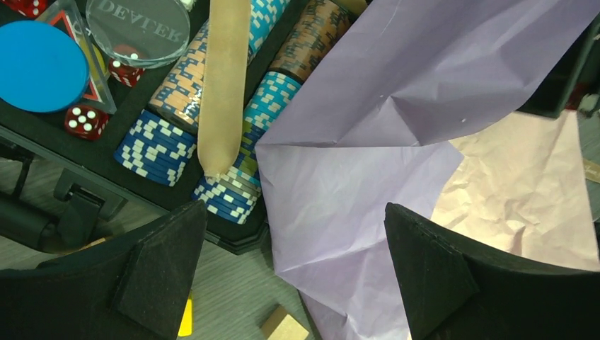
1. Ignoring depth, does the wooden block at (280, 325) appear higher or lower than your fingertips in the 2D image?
lower
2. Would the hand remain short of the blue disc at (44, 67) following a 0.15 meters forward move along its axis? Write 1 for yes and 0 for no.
0
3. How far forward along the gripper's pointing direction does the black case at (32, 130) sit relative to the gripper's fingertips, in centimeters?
roughly 4.6 centimeters
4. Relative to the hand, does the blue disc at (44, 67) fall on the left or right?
left
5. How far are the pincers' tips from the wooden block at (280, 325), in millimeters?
roughly 129 millimeters
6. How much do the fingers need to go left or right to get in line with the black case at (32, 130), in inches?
5.9 inches to the left
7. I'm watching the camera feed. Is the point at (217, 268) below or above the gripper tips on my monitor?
below
